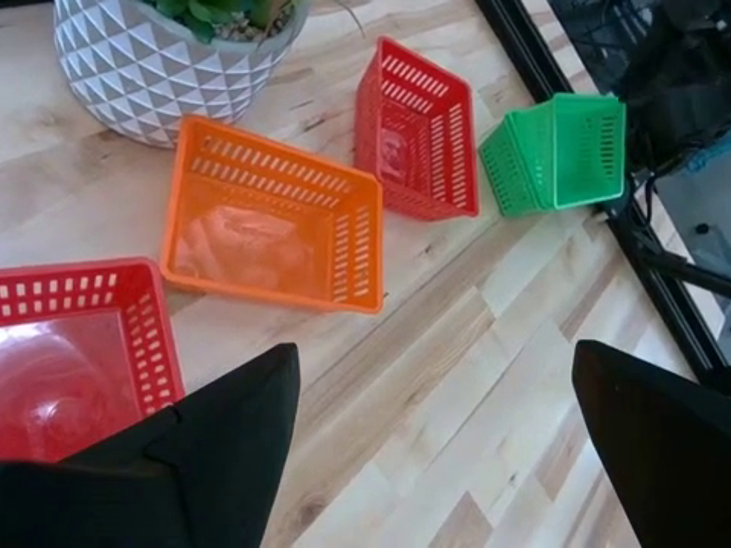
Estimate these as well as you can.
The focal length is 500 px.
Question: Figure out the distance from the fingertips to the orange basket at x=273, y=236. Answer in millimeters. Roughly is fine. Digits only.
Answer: 307

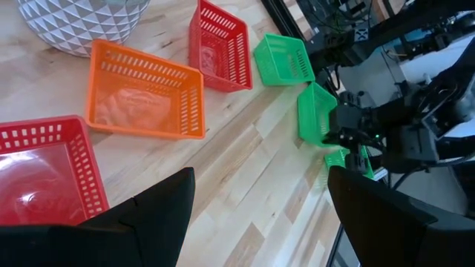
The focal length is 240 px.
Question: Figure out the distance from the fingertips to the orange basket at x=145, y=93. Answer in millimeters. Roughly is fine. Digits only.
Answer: 321

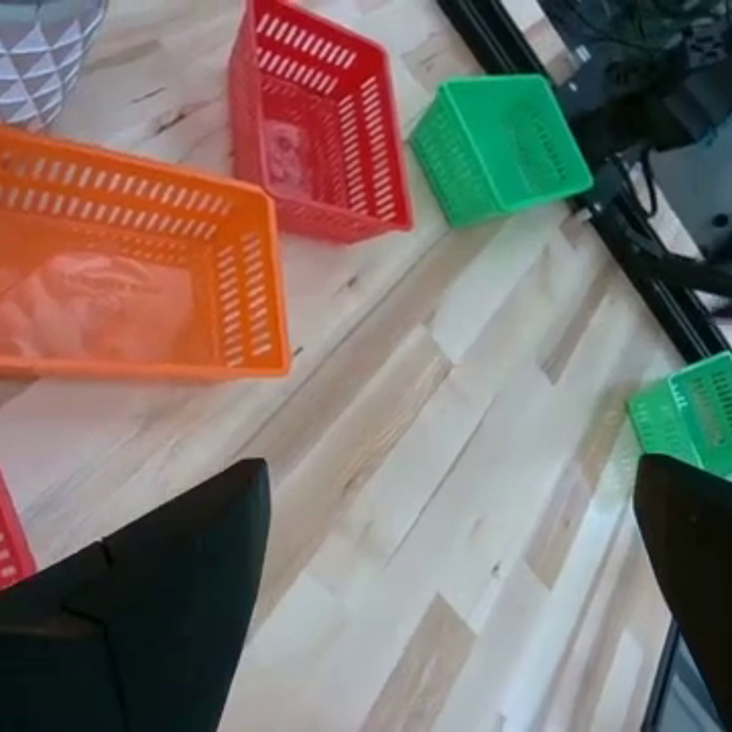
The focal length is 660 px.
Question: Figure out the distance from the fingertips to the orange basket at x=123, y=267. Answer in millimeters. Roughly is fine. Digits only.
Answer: 321

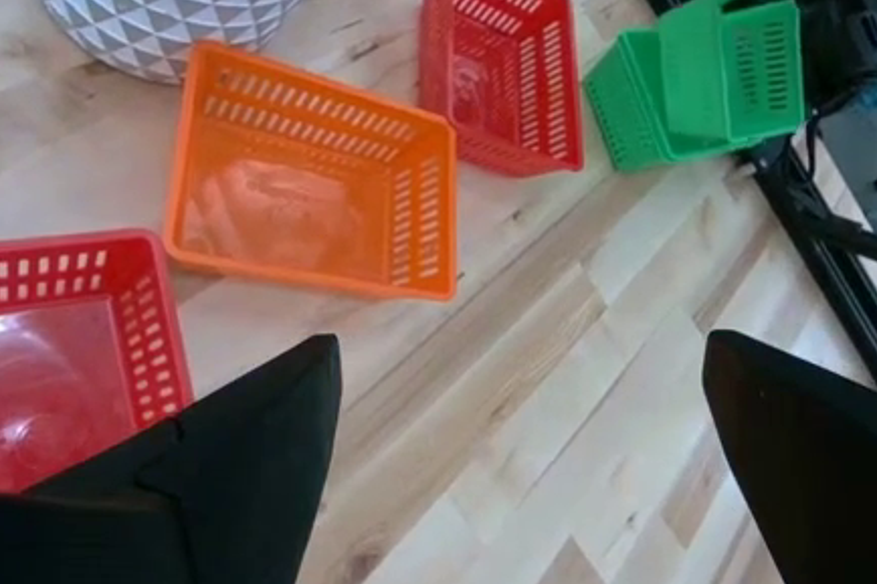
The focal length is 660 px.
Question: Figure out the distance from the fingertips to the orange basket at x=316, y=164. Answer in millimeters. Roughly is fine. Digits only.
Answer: 318

